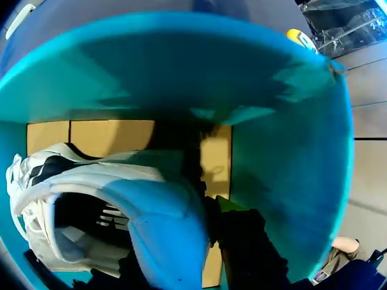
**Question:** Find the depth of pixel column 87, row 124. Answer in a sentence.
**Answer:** Pixel column 87, row 124 lies at roughly 15.0 centimetres from the camera.

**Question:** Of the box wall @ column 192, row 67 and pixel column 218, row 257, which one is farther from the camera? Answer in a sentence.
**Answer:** Between pixel column 218, row 257 and the box wall @ column 192, row 67, the more distant from the lens is pixel column 218, row 257.

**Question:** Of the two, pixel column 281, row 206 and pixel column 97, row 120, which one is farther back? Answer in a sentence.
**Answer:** Between pixel column 281, row 206 and pixel column 97, row 120, the object deeper in the scene is pixel column 97, row 120.

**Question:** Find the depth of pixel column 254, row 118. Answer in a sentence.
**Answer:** Seen from the camera, pixel column 254, row 118 lies at a depth of 11.3 centimetres.

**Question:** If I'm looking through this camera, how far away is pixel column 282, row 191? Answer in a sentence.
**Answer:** The estimated depth of pixel column 282, row 191 from the camera is 7.6 centimetres.

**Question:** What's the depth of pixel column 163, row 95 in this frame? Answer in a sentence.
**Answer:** Pixel column 163, row 95 has a depth from the camera of 7.9 centimetres.

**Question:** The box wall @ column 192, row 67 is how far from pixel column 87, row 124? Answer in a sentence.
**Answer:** As the crow flies, pixel column 87, row 124 to the box wall @ column 192, row 67 is 16.7 centimetres.

